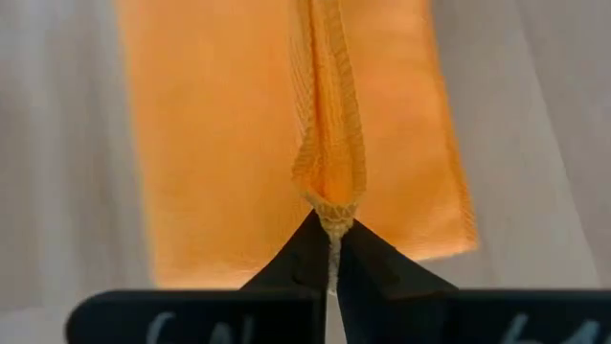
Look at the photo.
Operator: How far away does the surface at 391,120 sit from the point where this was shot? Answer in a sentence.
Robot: The range from the camera to the surface at 391,120 is 16 cm.
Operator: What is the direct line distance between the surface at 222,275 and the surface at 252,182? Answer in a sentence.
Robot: Going straight from the surface at 222,275 to the surface at 252,182 covers 5 cm.
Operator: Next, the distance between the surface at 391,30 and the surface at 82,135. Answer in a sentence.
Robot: The straight-line distance between the surface at 391,30 and the surface at 82,135 is 18 cm.
